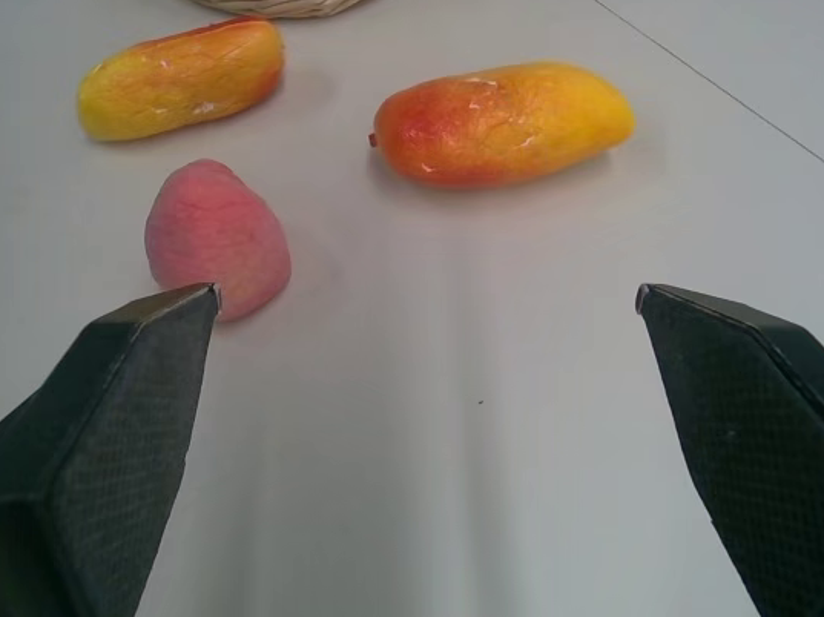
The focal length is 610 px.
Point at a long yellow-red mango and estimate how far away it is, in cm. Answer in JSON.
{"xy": [183, 80], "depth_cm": 29.8}
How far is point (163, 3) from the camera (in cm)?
39.9
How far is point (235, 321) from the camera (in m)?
0.264
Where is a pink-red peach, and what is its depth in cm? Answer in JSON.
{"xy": [218, 237], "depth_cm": 23.6}
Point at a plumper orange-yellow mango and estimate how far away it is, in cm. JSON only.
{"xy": [502, 122], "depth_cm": 25.3}
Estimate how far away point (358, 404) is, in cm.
23.9
